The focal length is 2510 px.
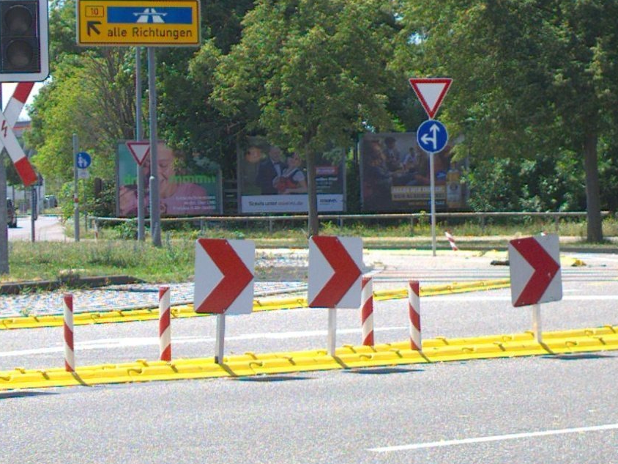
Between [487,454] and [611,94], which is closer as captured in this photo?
[487,454]

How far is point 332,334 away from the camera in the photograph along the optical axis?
20971 mm

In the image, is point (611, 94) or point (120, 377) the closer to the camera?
point (120, 377)

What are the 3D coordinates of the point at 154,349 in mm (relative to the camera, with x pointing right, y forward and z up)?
(-1181, 19233, -891)

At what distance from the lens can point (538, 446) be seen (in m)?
13.1

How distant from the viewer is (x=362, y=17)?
71.0 metres

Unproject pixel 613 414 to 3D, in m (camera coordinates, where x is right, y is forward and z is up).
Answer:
(1.79, 14.77, -1.06)

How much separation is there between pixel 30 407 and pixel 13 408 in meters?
0.11

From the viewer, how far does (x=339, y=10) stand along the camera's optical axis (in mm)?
70944

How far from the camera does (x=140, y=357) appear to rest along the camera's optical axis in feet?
60.6

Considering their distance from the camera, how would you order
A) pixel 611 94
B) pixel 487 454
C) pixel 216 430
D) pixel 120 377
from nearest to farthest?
pixel 487 454 → pixel 216 430 → pixel 120 377 → pixel 611 94

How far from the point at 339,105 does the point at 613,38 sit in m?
11.8

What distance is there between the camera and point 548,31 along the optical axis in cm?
6161

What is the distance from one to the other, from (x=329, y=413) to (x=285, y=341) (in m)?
5.41

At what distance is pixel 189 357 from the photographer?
61.0 feet

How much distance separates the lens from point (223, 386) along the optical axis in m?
16.9

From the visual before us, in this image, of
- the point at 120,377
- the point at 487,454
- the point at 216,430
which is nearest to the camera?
the point at 487,454

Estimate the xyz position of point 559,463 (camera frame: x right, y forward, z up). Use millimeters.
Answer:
(1233, 12407, -1131)

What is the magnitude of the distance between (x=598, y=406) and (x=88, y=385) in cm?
331

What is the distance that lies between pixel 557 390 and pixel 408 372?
6.92 ft

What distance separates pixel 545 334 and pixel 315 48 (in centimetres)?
4878

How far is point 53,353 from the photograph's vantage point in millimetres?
19074
